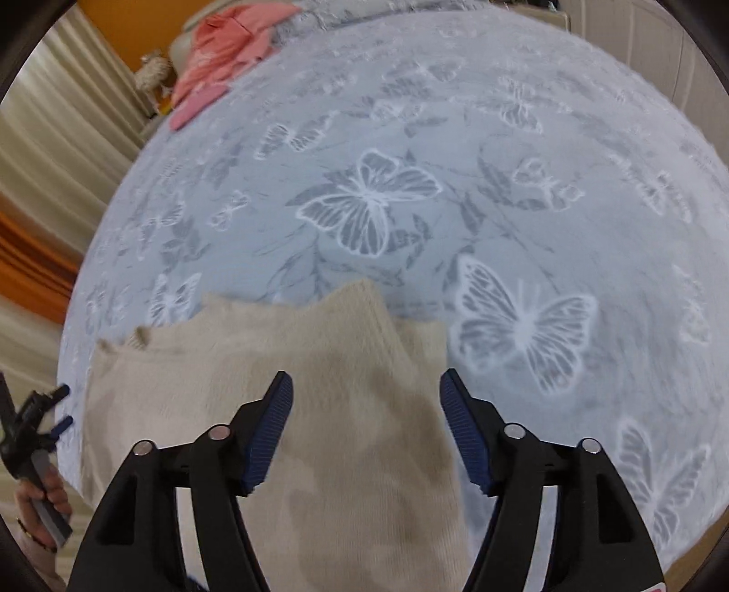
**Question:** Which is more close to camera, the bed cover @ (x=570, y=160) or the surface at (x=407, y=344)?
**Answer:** the surface at (x=407, y=344)

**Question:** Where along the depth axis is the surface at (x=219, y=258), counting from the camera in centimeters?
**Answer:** 28.4 centimetres

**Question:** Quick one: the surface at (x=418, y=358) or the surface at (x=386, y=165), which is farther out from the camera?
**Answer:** the surface at (x=386, y=165)

